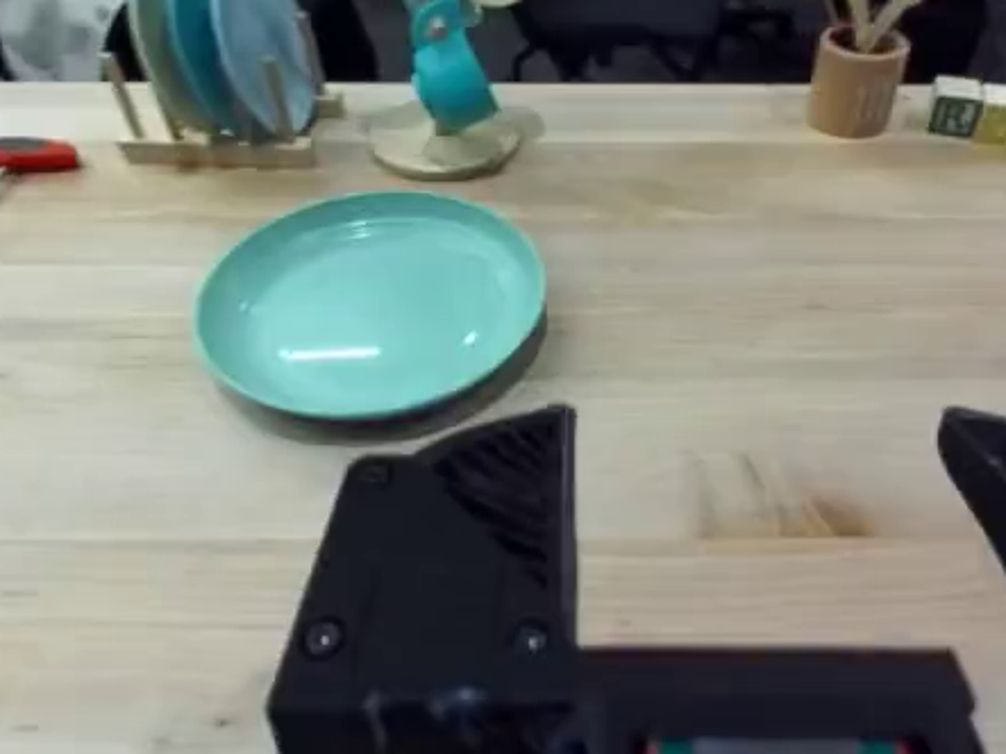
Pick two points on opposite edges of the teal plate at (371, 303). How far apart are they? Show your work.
True size ≈ 17.6 cm
Opposite edges: (194, 313), (546, 313)
Size in the image = 546 - 194 = 352 px
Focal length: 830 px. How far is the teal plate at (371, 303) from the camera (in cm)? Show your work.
Distance from the camera = focal length × true size / size in the image = 830 × 17.6 / 352 = 41.5 cm
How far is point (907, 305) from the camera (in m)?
0.456
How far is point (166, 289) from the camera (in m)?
0.461
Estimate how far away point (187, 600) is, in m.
0.327
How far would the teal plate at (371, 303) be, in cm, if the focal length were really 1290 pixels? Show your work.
Distance from the camera = focal length × true size / size in the image = 1290 × 17.6 / 352 = 64.5 cm
